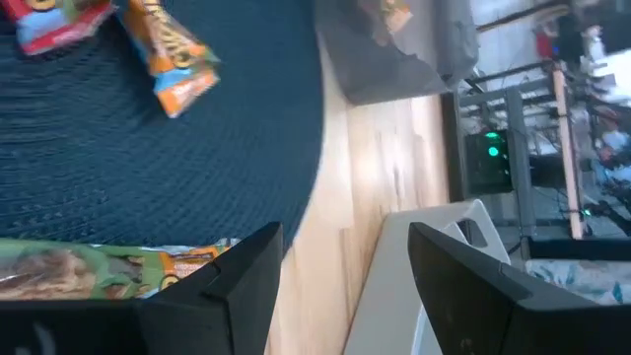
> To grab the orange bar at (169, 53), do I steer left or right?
I'm going with left.
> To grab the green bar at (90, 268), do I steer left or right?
I'm going with left.
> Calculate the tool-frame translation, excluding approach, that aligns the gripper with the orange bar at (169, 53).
It's 0.075 meters left and 0.059 meters up.
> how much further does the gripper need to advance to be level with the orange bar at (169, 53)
0.055 meters forward.
